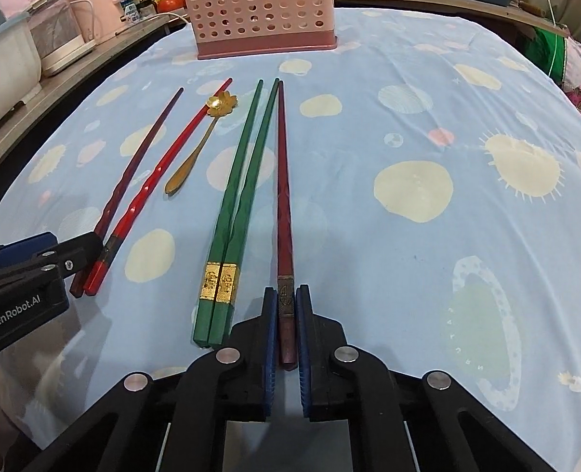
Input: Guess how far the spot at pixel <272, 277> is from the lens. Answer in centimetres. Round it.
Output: approx. 14 cm
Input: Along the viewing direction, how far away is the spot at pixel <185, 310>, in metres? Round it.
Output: approx. 0.13 m
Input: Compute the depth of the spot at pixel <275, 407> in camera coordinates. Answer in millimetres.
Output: approx. 102 mm
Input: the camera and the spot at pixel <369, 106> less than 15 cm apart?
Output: no
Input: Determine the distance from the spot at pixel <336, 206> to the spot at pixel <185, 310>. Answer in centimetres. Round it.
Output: approx. 9 cm
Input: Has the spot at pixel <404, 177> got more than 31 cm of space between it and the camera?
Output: no
